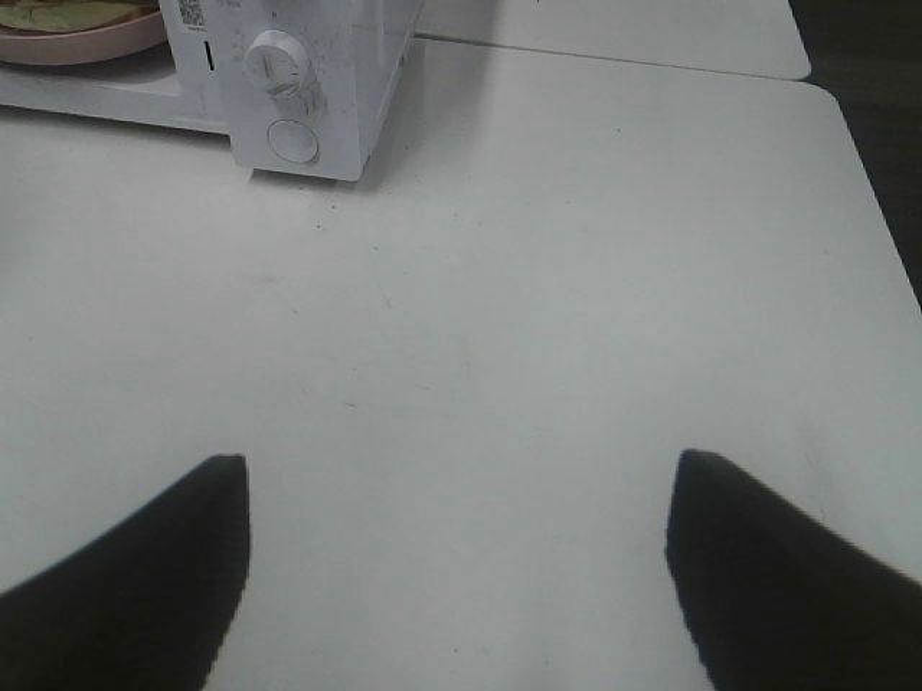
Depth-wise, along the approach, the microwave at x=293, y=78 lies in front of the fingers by 37.4 cm.
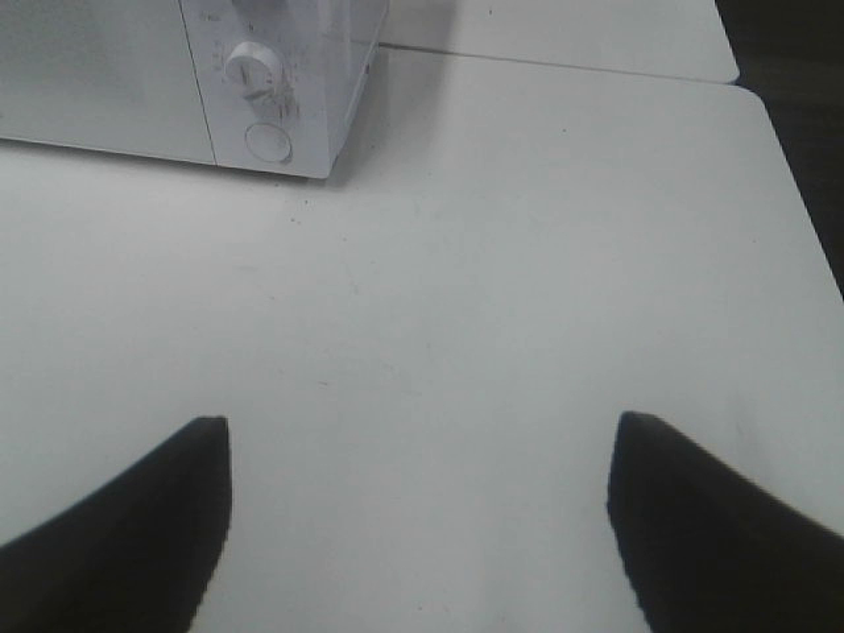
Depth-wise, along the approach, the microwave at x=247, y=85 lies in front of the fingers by 37.8 cm.
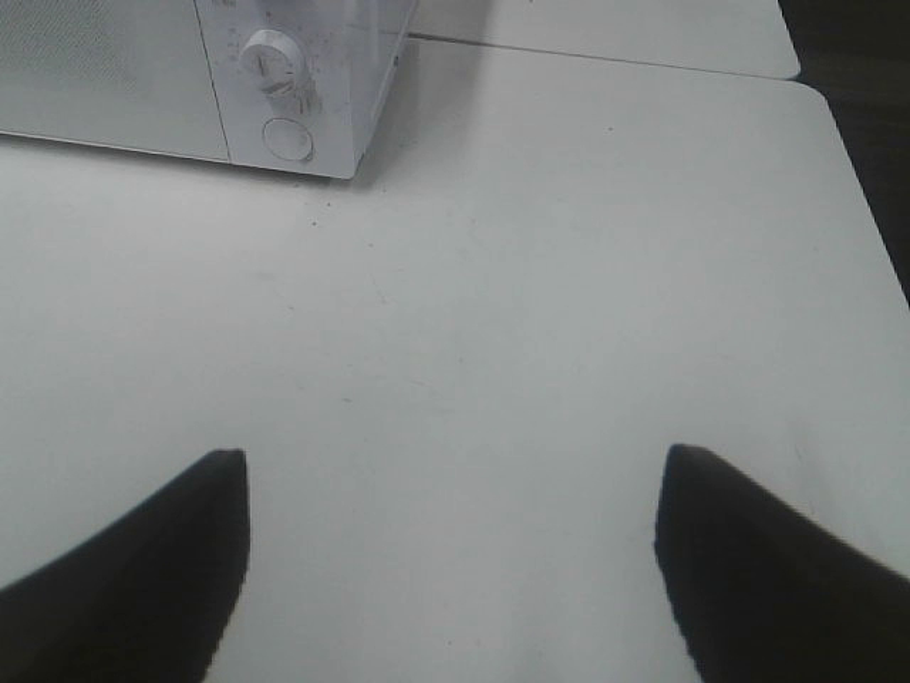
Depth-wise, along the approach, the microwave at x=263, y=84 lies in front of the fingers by 37.9 cm.
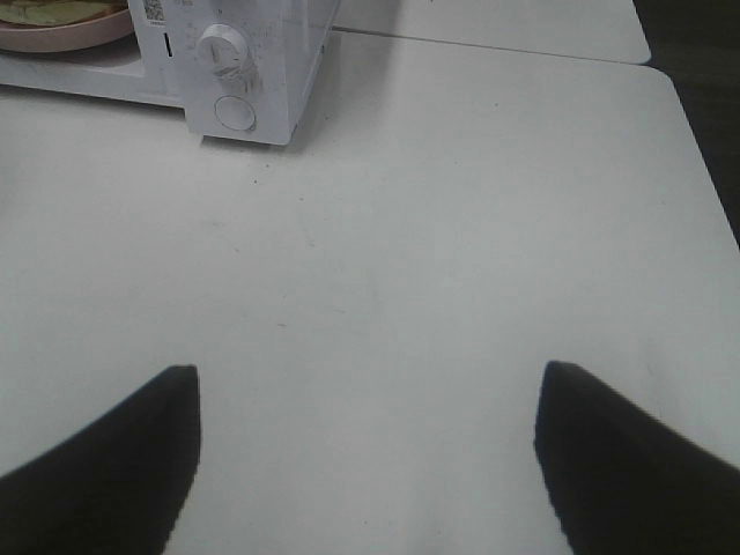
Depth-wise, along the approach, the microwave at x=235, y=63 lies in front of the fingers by 37.5 cm.
